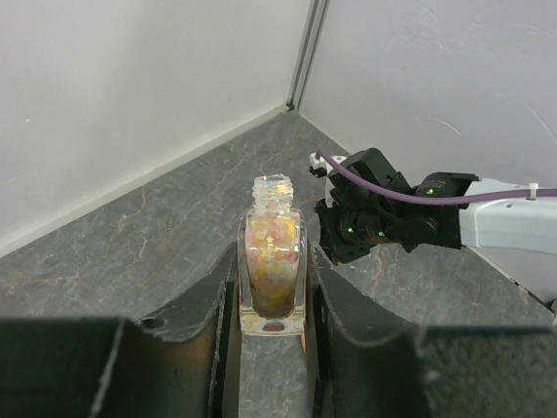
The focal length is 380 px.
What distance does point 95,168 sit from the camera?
654 millimetres

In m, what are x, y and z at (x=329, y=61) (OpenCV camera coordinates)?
(0.116, -0.332, 0.853)

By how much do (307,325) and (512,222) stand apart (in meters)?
0.325

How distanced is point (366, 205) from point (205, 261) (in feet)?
1.022

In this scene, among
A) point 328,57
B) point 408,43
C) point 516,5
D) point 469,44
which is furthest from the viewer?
point 328,57

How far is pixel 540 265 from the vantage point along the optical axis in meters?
0.742

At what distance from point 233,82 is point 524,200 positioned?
1.911 ft

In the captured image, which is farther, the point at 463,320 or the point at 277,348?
the point at 463,320

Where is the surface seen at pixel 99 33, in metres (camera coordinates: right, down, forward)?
(-0.241, -0.237, 0.507)

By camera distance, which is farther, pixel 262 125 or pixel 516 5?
pixel 262 125

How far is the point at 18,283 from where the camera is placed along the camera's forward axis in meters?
0.574

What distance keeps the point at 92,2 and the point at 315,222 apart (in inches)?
19.70

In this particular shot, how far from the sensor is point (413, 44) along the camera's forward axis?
2.313 ft

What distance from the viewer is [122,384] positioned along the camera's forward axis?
0.042 meters

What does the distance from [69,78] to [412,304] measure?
2.123 ft

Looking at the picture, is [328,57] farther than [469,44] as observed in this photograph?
Yes

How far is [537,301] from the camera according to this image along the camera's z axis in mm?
722

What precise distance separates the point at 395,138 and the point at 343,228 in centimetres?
39.5

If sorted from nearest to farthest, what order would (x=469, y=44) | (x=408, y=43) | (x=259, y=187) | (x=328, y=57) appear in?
(x=259, y=187) < (x=469, y=44) < (x=408, y=43) < (x=328, y=57)

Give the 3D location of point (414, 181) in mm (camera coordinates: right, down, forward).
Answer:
(307, -62, 859)

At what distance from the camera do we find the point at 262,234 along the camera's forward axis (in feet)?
0.364

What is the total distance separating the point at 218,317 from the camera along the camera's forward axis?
0.093m

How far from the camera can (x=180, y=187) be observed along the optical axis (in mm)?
737
